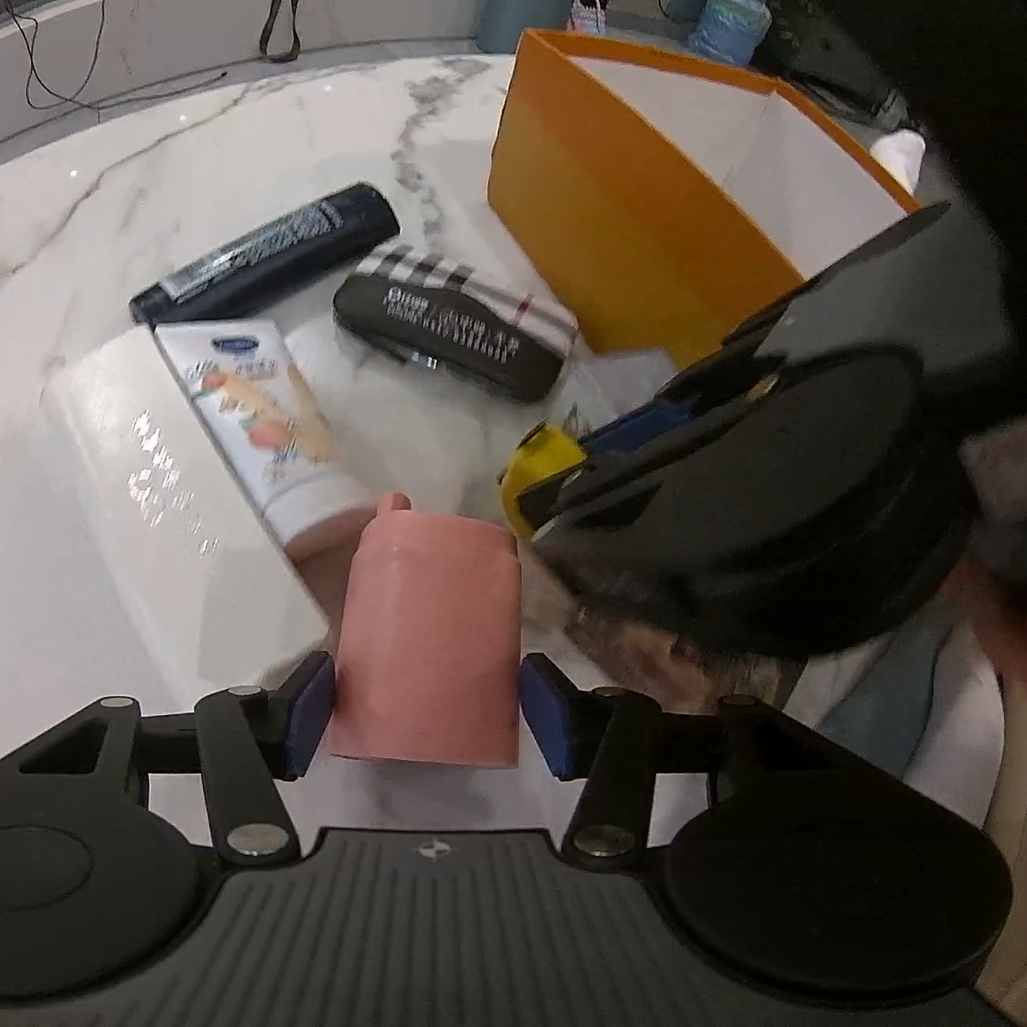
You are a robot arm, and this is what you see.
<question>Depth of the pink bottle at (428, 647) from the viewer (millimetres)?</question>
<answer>133 mm</answer>
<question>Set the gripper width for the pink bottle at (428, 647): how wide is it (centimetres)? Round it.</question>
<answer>4 cm</answer>
